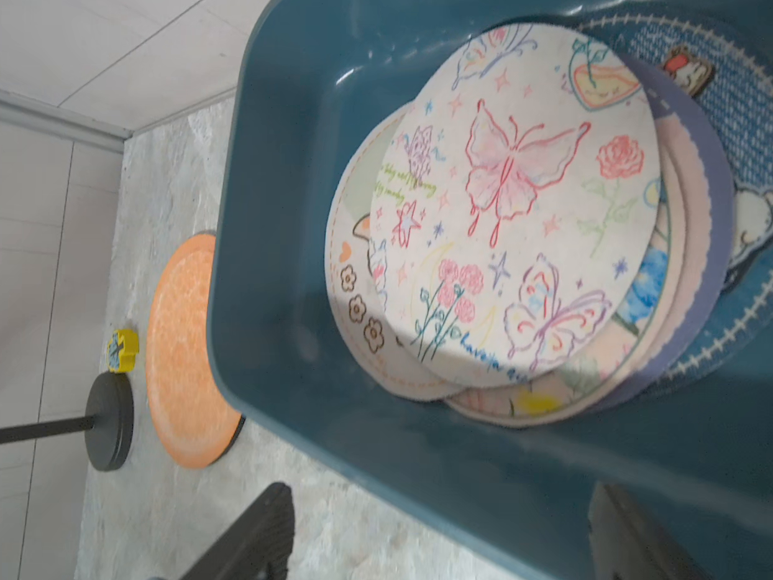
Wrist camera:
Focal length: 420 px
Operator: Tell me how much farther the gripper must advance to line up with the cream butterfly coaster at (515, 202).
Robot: About 150 mm.
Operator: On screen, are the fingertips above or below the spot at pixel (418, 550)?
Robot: Above.
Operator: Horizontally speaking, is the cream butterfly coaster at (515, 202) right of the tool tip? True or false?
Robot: true
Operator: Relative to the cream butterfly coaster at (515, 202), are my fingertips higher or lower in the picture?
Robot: Lower.
